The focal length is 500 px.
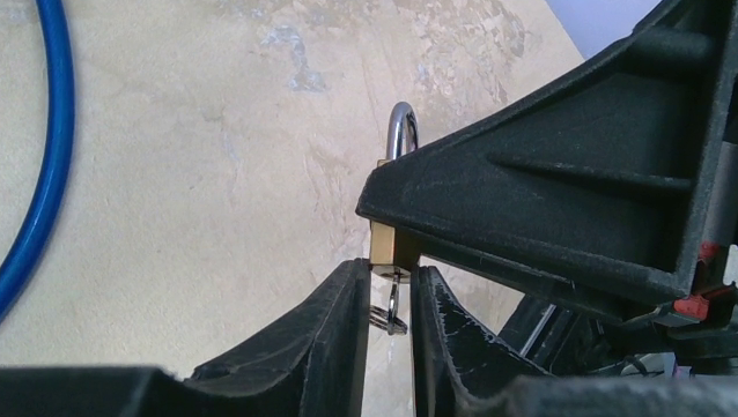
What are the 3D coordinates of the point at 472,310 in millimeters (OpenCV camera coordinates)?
(82, 80, 388)

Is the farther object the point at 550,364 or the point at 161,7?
the point at 550,364

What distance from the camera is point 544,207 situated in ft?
0.389

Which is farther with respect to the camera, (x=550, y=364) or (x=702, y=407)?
(x=550, y=364)

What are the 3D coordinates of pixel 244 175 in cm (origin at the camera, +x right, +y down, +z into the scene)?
(-7.9, -2.2, 32.6)

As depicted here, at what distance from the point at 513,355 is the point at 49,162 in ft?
0.877

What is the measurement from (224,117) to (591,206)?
0.874ft

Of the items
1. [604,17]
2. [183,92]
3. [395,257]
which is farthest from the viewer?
[604,17]

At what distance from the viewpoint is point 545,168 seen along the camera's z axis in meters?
0.118

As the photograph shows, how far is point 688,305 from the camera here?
113mm

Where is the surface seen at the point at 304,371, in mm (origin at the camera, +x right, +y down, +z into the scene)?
(-9, 23, 73)

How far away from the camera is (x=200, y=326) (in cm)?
29.0

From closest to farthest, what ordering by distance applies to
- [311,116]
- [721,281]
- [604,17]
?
[721,281] → [311,116] → [604,17]

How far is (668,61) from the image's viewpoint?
0.369ft

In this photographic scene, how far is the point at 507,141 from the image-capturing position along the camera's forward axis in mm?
127

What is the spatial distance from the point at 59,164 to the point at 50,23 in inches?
3.22

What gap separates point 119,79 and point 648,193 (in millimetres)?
296

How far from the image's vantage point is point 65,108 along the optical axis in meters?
0.276

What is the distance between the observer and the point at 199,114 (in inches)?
12.65

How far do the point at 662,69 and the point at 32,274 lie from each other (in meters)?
0.284

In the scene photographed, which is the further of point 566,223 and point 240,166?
point 240,166

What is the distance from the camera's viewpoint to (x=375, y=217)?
0.443 ft

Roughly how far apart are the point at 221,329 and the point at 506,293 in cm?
22.9
